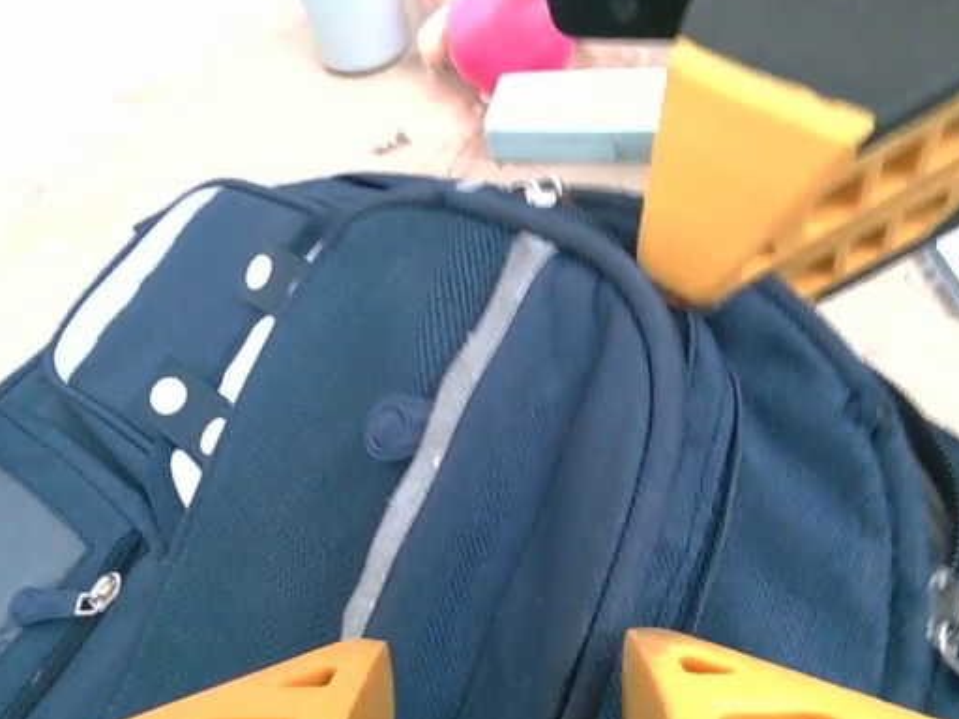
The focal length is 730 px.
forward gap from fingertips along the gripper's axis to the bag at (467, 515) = 1.6 inches
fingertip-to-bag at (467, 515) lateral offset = Left 0.2 inches
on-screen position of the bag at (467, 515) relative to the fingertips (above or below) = Above
